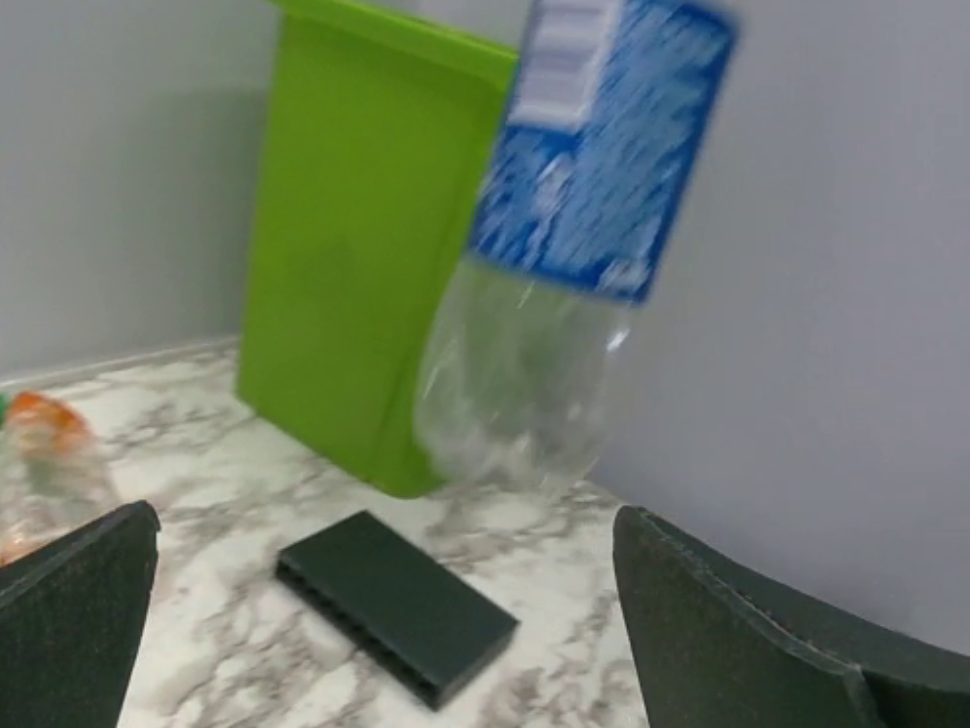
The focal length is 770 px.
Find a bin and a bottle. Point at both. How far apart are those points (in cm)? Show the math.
Bin: at (387, 96), depth ≈ 57.0 cm
Bottle: at (627, 55), depth ≈ 19.1 cm
Offset across the image ≈ 17.1 cm
Depth offset = 57.0 - 19.1 = 37.9 cm
Straight-line distance = √(offset across the image² + depth offset²) = √(17.1² + 37.9²) = 41.6 cm
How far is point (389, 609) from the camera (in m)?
0.539
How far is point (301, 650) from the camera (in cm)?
51.6
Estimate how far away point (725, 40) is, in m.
0.195
